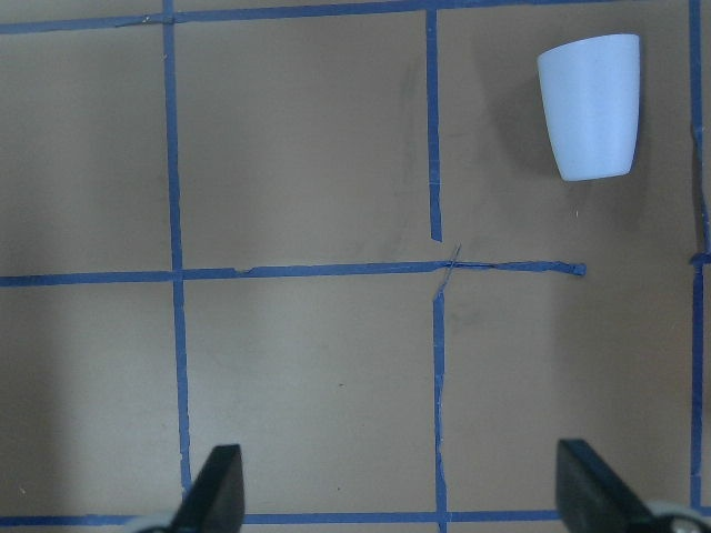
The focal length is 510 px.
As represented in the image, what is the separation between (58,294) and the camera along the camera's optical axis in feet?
1.613

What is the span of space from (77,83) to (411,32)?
0.317m

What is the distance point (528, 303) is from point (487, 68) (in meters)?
0.220

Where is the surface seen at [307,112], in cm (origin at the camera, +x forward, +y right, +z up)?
(47.6, -5.1, 14.0)

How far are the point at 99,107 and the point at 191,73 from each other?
9.3 centimetres

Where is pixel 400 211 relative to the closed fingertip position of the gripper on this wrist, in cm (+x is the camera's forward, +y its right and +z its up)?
(31.9, 2.5, 10.8)

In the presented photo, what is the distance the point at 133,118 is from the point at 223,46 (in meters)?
0.108

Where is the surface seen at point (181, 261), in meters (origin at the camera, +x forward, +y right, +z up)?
(0.487, -0.171, 0.001)

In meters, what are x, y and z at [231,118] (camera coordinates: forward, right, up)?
(0.479, -0.122, 0.135)

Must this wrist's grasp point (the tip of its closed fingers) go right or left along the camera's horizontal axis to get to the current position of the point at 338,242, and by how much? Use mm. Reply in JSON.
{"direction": "left", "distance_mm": 33}

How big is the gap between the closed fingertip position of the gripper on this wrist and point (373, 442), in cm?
34.8

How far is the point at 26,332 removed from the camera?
1.623 feet

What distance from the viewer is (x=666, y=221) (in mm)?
471

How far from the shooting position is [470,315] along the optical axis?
480 millimetres

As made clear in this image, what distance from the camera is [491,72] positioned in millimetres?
470

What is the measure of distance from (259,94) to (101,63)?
15.2cm

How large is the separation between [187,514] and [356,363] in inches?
14.96

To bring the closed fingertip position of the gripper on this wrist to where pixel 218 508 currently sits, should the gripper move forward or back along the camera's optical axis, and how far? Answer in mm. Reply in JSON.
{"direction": "back", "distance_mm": 40}

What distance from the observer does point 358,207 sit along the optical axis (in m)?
0.479

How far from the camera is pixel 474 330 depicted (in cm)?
48.1

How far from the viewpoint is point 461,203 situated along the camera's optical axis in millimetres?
476

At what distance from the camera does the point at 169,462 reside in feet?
1.631
